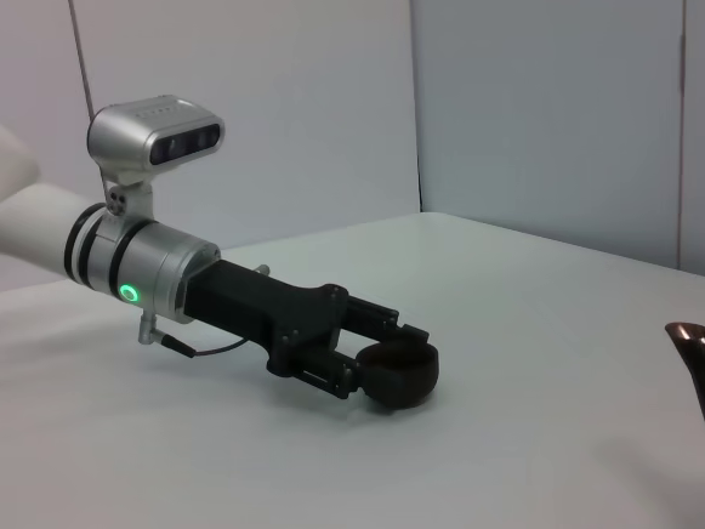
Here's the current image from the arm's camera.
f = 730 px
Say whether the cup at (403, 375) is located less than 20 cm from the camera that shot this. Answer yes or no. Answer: no
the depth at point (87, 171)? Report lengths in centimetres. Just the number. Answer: 78.3
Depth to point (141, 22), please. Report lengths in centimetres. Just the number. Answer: 77.1
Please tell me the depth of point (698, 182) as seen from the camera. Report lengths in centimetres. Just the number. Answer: 64.1
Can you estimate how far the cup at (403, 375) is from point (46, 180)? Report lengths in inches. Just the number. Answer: 20.0
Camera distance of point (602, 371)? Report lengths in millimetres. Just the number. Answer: 471
